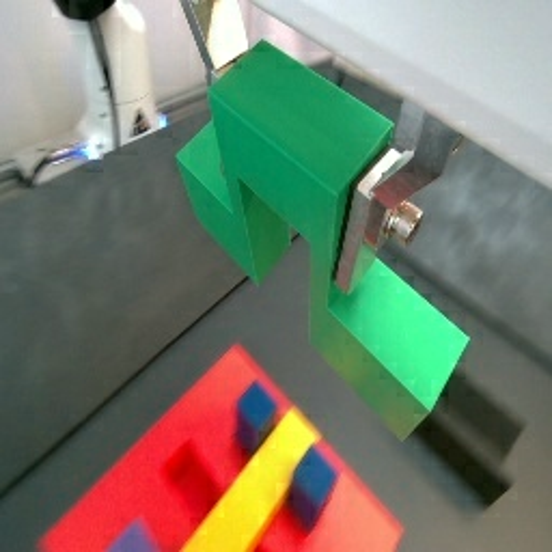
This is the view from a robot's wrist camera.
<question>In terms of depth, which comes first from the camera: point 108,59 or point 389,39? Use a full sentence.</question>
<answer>In this photo, of point 108,59 and point 389,39, the one closer to the camera is point 389,39.</answer>
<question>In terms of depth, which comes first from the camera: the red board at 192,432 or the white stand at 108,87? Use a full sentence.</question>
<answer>In this photo, of the red board at 192,432 and the white stand at 108,87, the one closer to the camera is the red board.</answer>
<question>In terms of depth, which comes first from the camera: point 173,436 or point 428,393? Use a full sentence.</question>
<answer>In this photo, of point 173,436 and point 428,393, the one closer to the camera is point 428,393.</answer>
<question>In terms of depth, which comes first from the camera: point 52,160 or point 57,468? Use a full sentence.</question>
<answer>In this photo, of point 52,160 and point 57,468, the one closer to the camera is point 57,468.</answer>
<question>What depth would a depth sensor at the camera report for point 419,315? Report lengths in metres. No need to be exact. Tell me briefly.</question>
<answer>The camera is separated from point 419,315 by 0.15 m.</answer>
